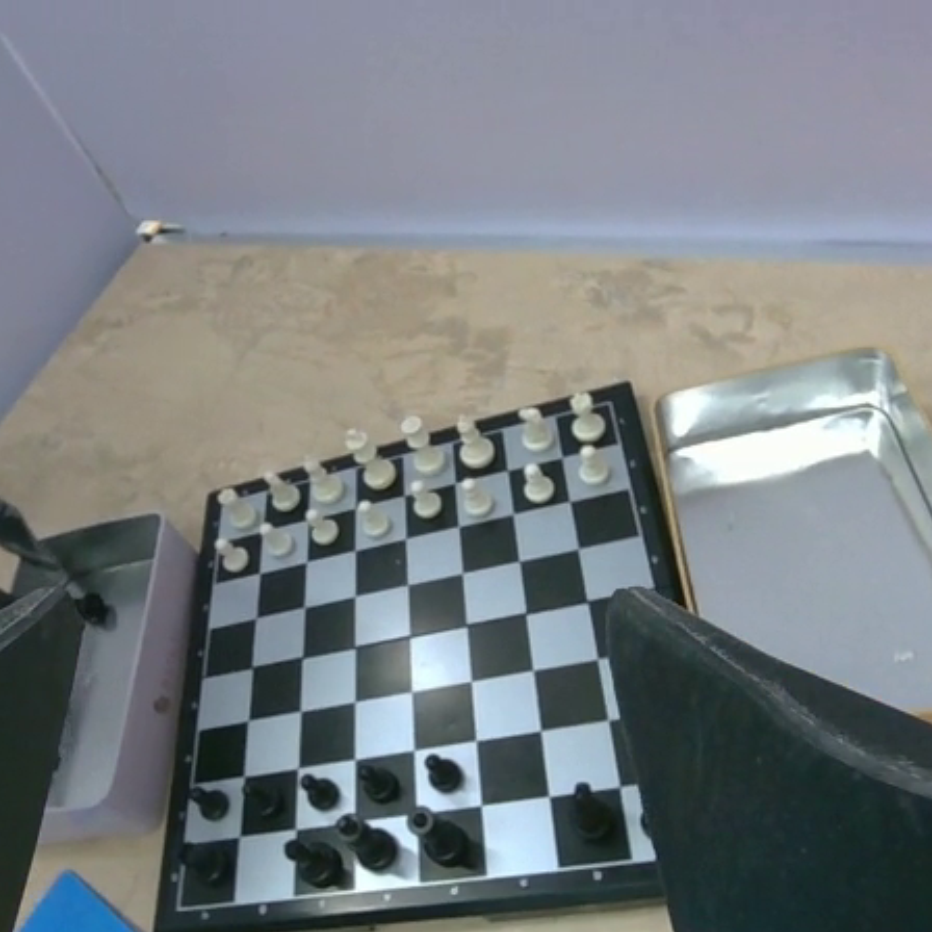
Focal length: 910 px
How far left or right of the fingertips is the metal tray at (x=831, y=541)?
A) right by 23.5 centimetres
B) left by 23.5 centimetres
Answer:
A)
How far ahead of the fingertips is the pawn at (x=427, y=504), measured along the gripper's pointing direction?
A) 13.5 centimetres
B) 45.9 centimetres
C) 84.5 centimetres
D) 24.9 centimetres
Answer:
D)
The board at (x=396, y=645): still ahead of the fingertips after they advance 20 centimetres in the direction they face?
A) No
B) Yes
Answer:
A)
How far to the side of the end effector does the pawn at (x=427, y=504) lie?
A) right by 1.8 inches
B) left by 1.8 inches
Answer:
A)
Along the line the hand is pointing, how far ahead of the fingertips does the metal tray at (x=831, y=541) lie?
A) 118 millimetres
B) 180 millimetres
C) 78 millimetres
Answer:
B)
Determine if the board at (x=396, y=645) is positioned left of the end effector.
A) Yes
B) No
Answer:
B)
